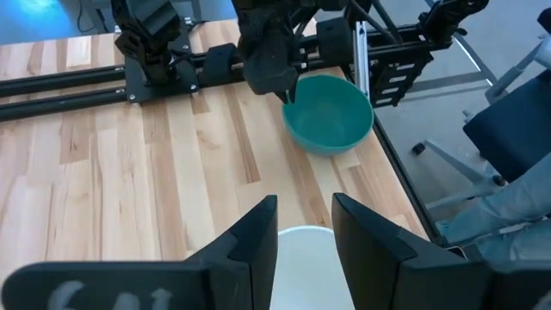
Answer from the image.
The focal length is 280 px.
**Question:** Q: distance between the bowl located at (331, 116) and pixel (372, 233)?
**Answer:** 46.0 centimeters

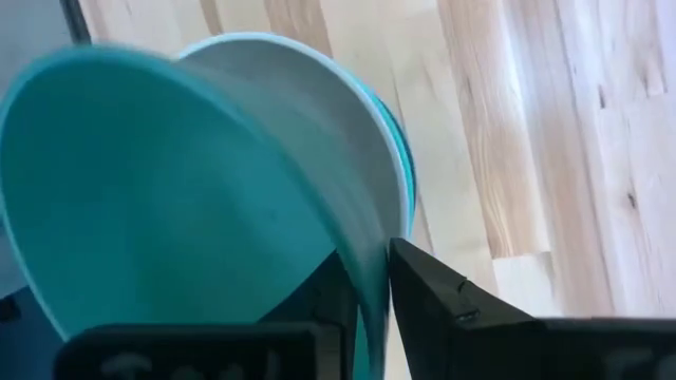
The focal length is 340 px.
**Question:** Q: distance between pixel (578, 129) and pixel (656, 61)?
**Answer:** 6.1 centimeters

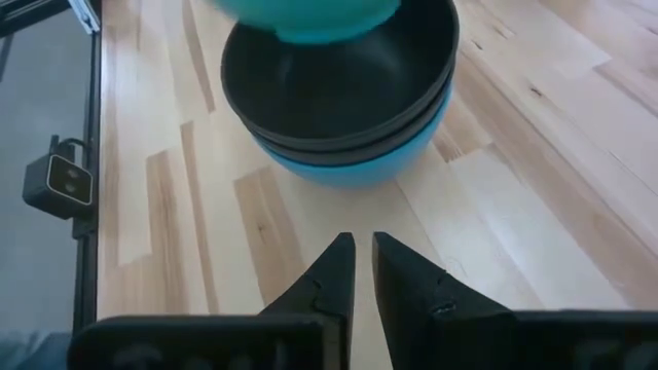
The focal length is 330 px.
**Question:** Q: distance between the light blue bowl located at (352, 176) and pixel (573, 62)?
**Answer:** 24.9 centimeters

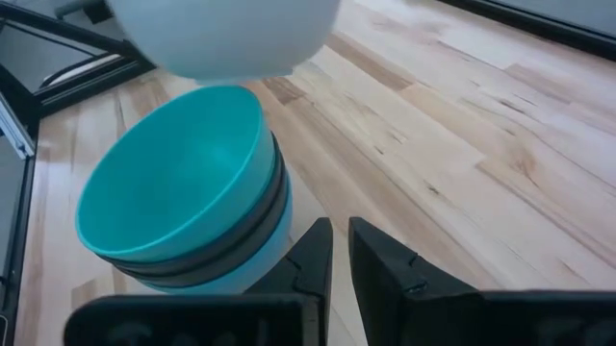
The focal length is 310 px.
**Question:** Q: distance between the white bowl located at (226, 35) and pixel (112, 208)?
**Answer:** 16.5 centimeters

